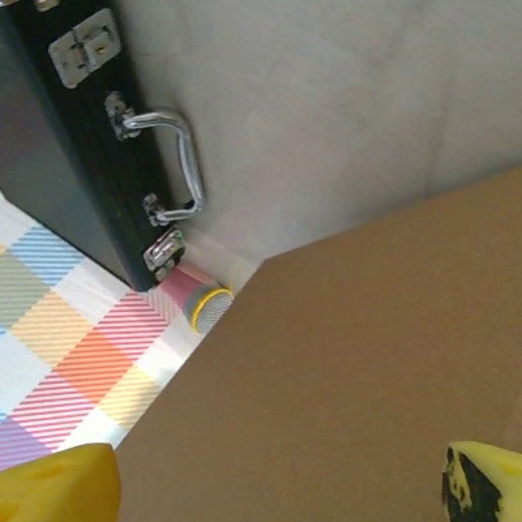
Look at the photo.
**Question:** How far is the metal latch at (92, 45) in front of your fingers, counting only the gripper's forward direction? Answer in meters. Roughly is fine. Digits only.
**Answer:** 0.23

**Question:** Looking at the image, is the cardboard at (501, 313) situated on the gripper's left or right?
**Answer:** right

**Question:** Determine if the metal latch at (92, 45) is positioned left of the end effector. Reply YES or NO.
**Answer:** YES

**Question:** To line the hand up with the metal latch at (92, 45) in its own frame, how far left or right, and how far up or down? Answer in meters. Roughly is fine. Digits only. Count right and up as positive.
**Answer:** (-0.10, 0.06)

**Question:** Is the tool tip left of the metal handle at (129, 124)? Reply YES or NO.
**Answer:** NO

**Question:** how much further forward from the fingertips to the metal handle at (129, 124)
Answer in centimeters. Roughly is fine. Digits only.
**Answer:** 25

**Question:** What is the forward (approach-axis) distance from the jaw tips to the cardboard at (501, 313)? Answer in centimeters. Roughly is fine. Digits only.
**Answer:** 5

